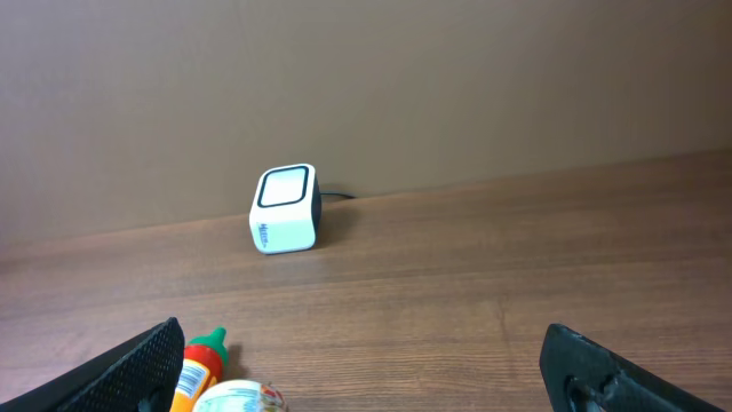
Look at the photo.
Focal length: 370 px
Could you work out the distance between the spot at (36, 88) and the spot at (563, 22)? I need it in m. roughly 0.824 m
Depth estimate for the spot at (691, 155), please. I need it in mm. roughly 563 mm
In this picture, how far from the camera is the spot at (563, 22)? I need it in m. roughly 0.506 m
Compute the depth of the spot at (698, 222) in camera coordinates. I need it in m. roughly 0.415 m
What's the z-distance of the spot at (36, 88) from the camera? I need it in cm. roughly 60.8 cm
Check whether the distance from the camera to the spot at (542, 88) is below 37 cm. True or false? false
